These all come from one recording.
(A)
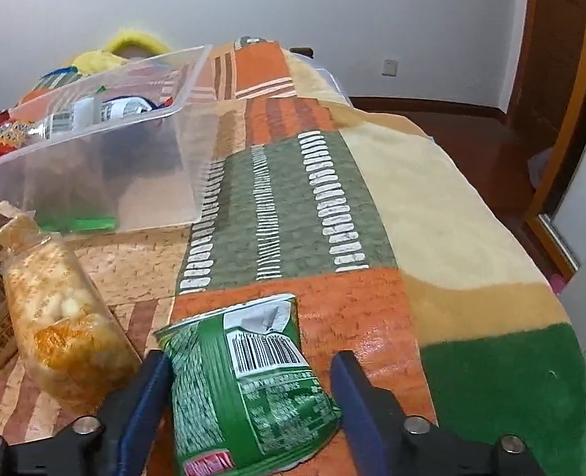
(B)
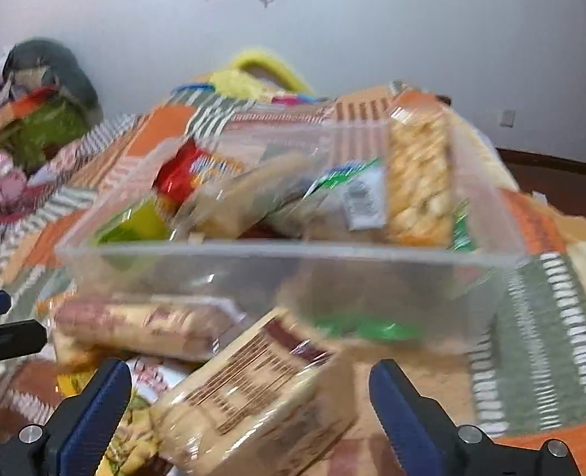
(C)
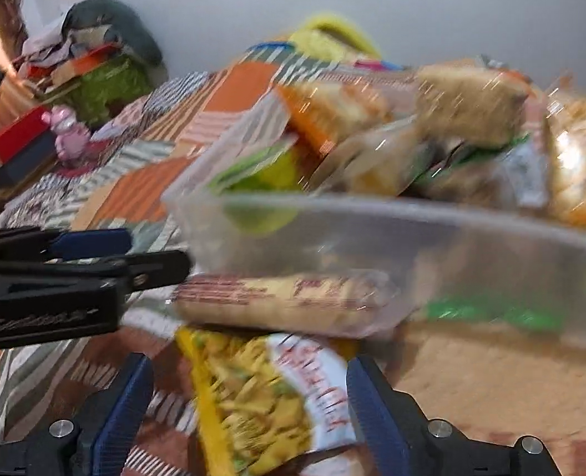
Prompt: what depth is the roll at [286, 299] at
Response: The depth is 0.128 meters.

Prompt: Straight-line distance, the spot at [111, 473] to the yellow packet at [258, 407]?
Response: That's roughly 0.061 meters.

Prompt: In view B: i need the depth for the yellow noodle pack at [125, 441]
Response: I'd say 0.116 meters.

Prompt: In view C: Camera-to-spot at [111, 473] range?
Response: The depth is 0.057 meters.

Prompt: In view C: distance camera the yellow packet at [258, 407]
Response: Close to 0.110 meters.

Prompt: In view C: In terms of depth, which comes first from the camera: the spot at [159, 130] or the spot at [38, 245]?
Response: The spot at [38, 245] is nearer the lens.

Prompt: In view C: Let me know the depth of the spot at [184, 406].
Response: It's about 0.142 meters away.

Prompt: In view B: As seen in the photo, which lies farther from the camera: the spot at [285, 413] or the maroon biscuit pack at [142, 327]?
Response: My answer is the maroon biscuit pack at [142, 327].

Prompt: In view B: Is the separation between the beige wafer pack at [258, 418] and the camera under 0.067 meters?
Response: Nope

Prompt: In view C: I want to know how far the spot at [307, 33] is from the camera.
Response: Roughly 0.769 meters.

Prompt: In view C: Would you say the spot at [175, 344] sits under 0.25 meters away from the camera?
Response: Yep

